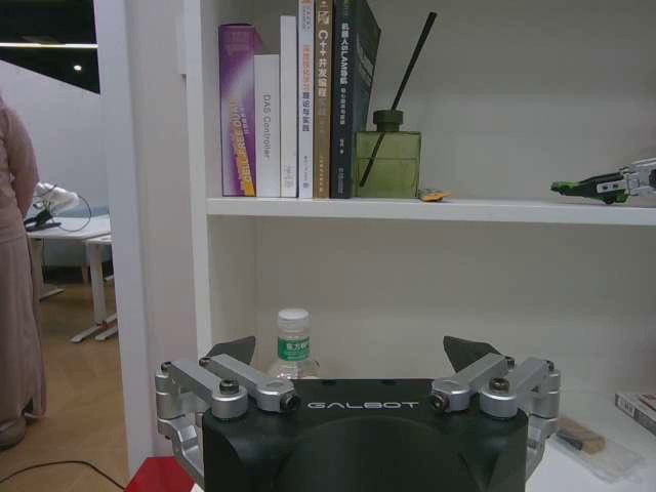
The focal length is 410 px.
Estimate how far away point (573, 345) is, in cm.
71.7
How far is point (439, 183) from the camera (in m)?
0.675
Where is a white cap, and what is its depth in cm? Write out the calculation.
Position in the image: (292, 320)
Edges: (278, 320), (309, 320)
Size in pixels = 309 − 278 = 31 px
Real size ≈ 3.8 cm
Distance from the camera = focal length × real size / size in pixels = 410 × 3.8 / 31 = 50.3 cm
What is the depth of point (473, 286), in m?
0.705
